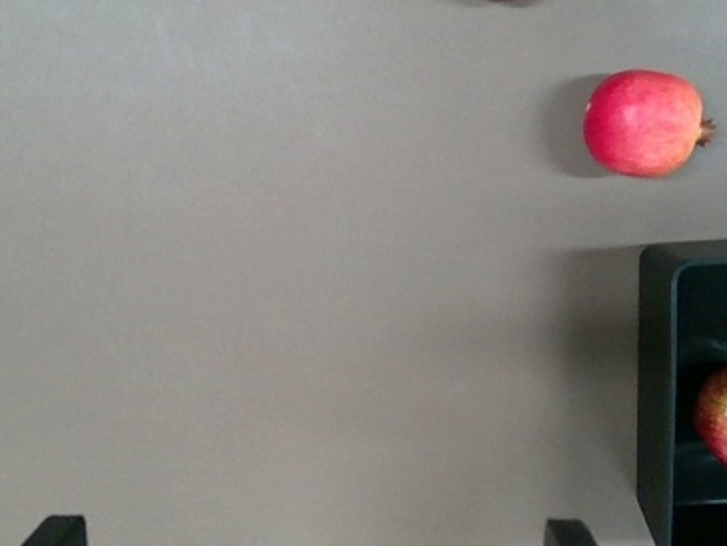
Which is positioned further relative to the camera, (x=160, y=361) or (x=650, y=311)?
(x=160, y=361)

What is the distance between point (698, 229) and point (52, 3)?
1.711ft

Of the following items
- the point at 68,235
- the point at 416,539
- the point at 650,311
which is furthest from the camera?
the point at 416,539

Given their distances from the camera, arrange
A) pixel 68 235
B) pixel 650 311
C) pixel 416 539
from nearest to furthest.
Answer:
pixel 650 311, pixel 68 235, pixel 416 539

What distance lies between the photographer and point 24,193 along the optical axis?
0.614 meters

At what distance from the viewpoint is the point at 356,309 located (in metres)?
0.622

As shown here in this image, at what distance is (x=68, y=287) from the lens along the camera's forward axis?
630 mm

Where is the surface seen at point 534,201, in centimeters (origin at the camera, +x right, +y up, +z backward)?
(13.1, 5.5, -59.4)

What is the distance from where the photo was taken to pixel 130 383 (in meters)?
0.646

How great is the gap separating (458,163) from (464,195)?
25 millimetres

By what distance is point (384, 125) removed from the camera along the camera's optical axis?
0.588m

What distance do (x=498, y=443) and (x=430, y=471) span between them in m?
0.061

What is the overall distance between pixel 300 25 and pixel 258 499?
15.36 inches

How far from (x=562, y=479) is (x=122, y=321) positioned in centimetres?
38.6

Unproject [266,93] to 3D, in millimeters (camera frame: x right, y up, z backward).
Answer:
(-74, 137, -588)

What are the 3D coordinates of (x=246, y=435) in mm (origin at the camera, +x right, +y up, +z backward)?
(-98, -136, -651)

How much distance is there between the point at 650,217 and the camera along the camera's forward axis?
593 mm

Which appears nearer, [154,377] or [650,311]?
[650,311]

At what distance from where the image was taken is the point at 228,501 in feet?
2.181

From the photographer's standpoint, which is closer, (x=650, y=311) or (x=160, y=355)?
(x=650, y=311)

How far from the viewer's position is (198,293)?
626 millimetres

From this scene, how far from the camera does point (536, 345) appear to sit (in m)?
0.620

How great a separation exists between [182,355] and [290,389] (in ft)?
0.305
